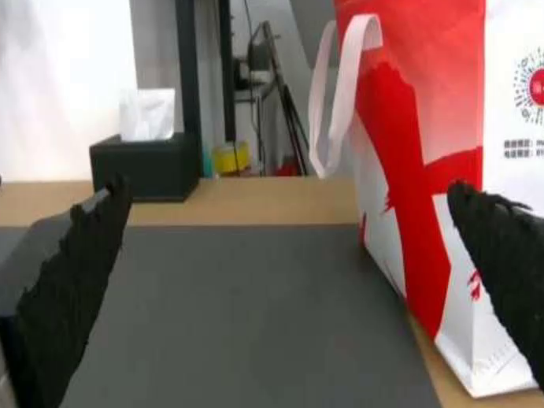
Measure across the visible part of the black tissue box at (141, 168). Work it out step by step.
Real size: about 22.3 cm
Edges: (92, 171), (198, 165)
Apparent size = sqrt((198 - 92)^2 + (171 - 165)^2) = 106 px
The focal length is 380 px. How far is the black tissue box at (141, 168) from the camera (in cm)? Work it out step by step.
Distance from the camera = focal length * real size / apparent size = 380 * 22.3 / 106 = 79.9 cm
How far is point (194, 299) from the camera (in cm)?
47.2
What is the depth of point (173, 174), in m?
0.78
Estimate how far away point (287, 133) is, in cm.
302.0
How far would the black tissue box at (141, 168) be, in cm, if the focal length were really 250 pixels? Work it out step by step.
Distance from the camera = focal length * real size / apparent size = 250 * 22.3 / 106 = 52.6 cm
